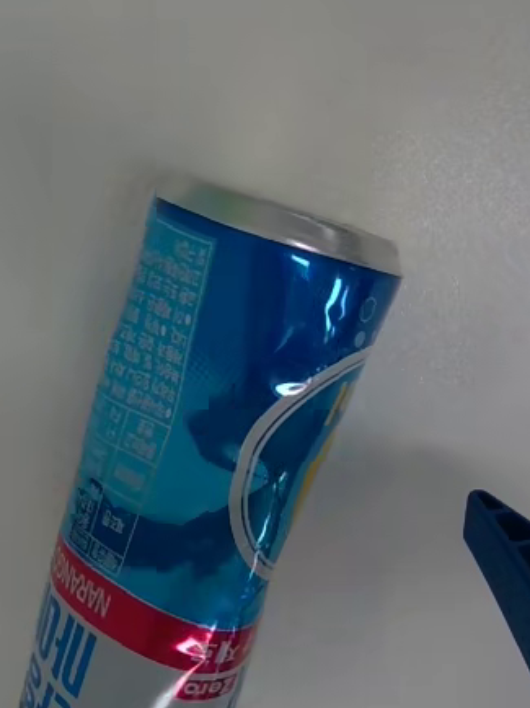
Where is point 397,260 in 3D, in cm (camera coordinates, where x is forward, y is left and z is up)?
(14.5, -3.0, 2.1)

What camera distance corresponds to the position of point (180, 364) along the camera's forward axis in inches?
4.57

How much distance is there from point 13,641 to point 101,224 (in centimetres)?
12.8

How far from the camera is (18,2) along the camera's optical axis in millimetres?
145

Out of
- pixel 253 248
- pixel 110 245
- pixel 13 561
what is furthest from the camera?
pixel 13 561

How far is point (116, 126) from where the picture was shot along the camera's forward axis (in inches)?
5.85

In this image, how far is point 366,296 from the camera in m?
0.11

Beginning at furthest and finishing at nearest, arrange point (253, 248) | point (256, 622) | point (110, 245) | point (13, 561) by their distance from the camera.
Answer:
point (13, 561) > point (110, 245) > point (256, 622) > point (253, 248)

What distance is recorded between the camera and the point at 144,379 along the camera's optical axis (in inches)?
4.76

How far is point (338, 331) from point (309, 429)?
0.062 feet

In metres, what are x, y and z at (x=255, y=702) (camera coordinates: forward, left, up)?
(0.179, 0.003, -0.096)

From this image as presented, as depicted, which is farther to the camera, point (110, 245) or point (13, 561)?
point (13, 561)

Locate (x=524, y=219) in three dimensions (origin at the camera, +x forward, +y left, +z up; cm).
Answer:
(13.7, -5.5, 2.8)

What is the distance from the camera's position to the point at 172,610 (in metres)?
0.12

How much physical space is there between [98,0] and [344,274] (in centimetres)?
9.1

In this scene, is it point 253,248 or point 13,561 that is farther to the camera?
point 13,561

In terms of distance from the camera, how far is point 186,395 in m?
0.12

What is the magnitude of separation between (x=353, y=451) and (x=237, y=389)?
0.05m

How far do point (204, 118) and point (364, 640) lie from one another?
0.14 metres

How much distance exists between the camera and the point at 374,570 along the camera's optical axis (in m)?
0.16

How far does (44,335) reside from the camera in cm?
16.5

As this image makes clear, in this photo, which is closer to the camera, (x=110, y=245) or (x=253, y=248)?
(x=253, y=248)

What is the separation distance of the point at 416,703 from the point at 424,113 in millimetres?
145
